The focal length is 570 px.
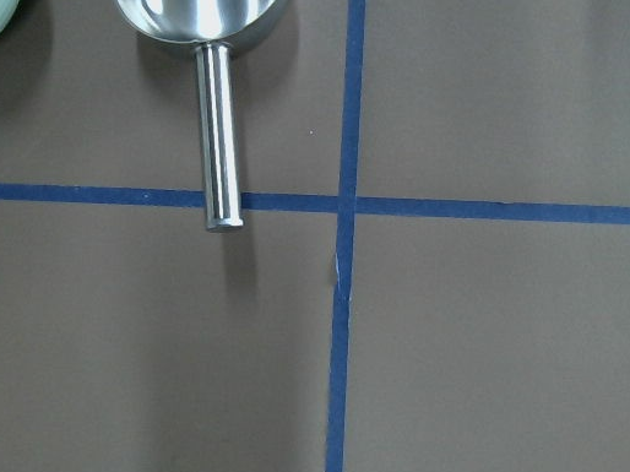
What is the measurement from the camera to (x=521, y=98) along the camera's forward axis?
32.4 cm

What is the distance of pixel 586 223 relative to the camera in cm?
32.0

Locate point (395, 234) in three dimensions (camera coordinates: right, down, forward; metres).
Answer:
(0.046, -0.001, 0.328)

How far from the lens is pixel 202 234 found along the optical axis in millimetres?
335

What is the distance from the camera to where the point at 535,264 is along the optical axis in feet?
1.056

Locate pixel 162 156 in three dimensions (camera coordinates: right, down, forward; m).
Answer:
(-0.091, -0.048, 0.338)

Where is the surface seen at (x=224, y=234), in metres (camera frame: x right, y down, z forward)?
(-0.053, -0.001, 0.334)

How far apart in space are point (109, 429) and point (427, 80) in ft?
0.908

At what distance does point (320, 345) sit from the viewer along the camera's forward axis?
0.329 metres

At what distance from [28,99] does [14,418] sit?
0.192 metres

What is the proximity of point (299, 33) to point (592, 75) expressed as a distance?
171 mm

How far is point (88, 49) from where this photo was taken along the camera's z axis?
342 millimetres

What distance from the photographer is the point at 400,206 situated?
328 millimetres

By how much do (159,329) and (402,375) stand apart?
14.4cm

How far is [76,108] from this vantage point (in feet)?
1.122

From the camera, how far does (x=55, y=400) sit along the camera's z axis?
13.35 inches

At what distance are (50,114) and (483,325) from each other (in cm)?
28.5

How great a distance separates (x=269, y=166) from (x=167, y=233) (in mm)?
72
